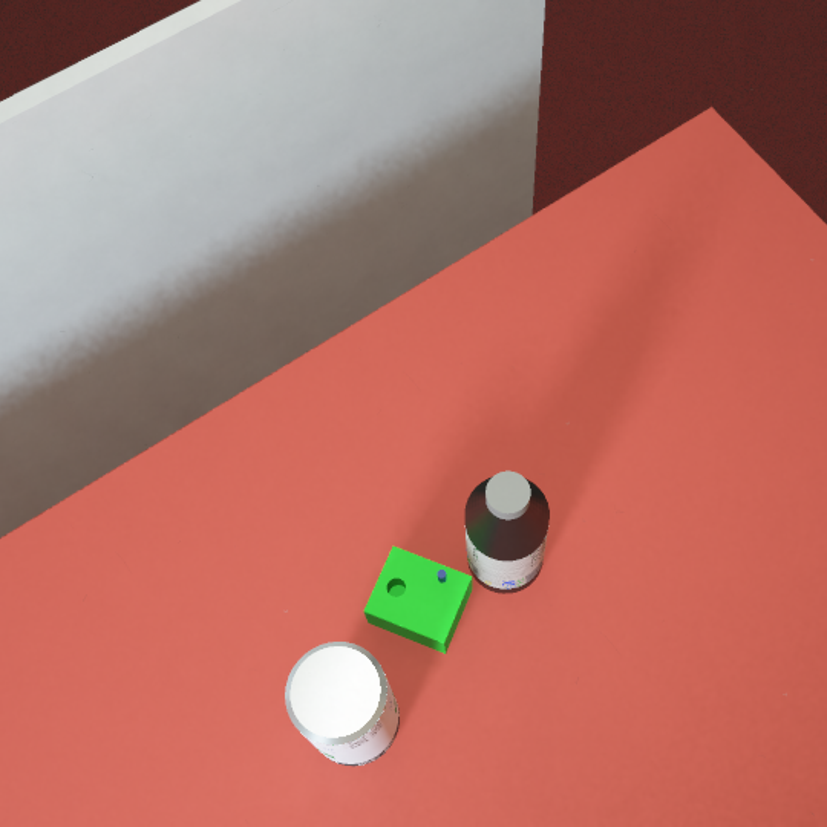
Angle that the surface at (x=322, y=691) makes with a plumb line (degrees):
90
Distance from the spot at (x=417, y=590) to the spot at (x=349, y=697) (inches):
5
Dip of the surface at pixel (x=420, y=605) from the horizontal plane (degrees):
0
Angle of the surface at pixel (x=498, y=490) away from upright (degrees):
90
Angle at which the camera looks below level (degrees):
66
